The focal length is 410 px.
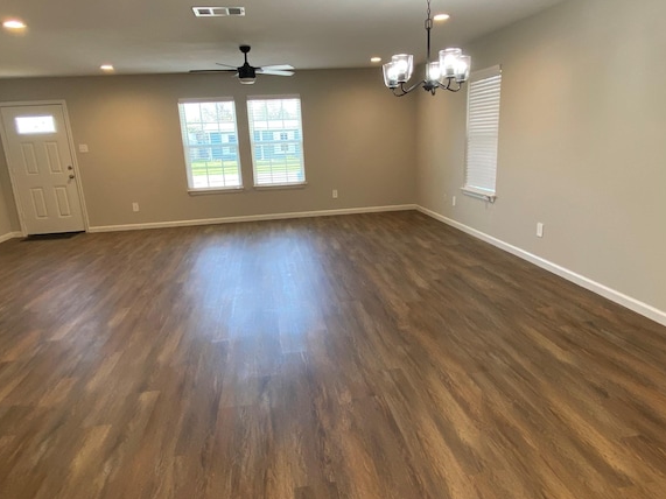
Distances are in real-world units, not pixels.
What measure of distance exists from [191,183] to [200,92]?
60.0 inches

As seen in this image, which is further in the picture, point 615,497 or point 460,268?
point 460,268

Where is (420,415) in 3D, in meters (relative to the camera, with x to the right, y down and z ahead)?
(0.46, 0.87, 2.16)

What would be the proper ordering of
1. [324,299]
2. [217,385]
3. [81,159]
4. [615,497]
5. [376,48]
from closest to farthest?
[615,497], [217,385], [324,299], [376,48], [81,159]

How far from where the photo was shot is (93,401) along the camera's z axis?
2.39m

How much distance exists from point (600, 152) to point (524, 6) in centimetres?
152

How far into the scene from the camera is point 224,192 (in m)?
7.33

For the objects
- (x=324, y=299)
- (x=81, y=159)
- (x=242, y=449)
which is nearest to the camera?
(x=242, y=449)

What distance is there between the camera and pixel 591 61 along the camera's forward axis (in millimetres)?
3528

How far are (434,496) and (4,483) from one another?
1.87 m

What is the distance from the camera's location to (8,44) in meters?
4.27

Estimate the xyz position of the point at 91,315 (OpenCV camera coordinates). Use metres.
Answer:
(-2.16, 0.59, 3.66)

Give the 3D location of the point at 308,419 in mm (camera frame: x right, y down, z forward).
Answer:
(-129, 894, 2171)

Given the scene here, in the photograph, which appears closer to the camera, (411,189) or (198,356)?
(198,356)

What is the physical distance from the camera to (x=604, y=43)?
133 inches

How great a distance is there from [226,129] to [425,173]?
354cm

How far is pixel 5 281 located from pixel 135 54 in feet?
10.1

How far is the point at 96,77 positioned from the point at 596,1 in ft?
22.2

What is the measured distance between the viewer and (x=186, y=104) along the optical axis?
6944mm

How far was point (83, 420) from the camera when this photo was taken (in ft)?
7.29

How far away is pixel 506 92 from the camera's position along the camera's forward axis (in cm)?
474

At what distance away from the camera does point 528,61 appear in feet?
14.1

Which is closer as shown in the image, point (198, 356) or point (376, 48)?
point (198, 356)
